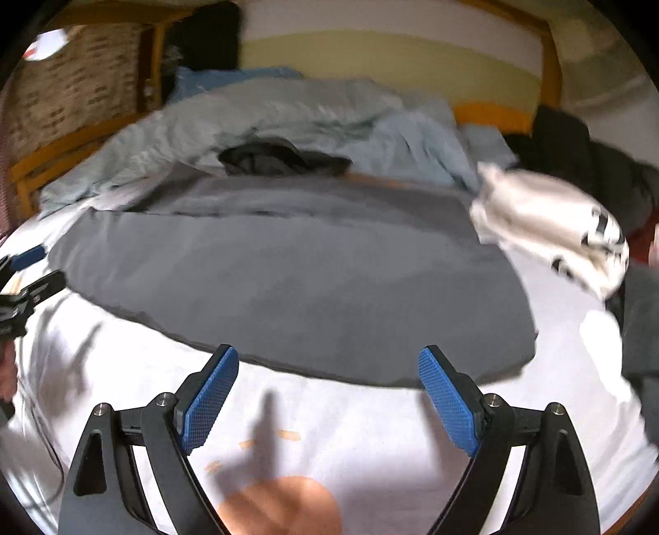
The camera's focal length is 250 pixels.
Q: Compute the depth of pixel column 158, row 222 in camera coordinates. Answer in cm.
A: 25.9 centimetres or so.
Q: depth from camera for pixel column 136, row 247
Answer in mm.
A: Roughly 230 millimetres.
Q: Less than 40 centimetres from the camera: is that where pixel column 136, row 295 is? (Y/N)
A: Y
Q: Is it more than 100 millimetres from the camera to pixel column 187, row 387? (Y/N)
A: N
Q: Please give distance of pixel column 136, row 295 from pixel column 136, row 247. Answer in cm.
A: It comes to 8.2 centimetres.
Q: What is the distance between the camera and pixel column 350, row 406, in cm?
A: Close to 13.8 centimetres.
